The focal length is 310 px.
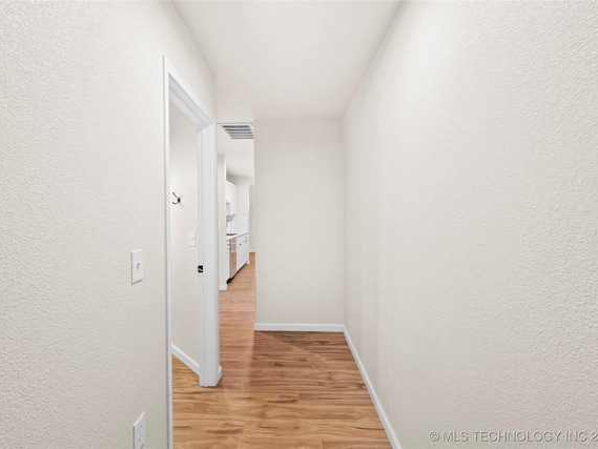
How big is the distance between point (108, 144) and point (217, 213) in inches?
59.5

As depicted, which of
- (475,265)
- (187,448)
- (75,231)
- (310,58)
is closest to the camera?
(75,231)

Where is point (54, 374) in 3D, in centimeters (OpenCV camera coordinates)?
(-65, 40, 79)

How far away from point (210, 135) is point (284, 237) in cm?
166

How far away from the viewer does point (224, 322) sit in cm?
396

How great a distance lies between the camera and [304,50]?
2031 mm

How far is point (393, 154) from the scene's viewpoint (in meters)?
1.79

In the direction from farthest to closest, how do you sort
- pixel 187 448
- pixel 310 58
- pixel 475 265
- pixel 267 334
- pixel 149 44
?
pixel 267 334, pixel 310 58, pixel 187 448, pixel 149 44, pixel 475 265

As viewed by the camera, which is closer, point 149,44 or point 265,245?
point 149,44

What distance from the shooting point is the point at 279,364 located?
112 inches

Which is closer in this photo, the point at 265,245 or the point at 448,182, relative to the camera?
the point at 448,182

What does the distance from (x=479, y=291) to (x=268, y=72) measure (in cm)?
206

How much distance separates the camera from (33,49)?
715 millimetres

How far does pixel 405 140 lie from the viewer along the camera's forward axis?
1616 mm

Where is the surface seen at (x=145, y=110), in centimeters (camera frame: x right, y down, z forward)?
(-66, -49, 130)

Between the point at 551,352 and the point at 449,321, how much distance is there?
18.7 inches

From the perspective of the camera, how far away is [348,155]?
3.21 m

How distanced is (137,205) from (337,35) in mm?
1529

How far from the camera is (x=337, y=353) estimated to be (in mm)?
3078

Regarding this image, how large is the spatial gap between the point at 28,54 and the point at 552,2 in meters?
1.21

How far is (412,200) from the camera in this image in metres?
1.55

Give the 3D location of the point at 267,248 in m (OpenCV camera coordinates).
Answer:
(-0.38, 0.29, 3.69)

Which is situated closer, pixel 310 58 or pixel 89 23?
pixel 89 23
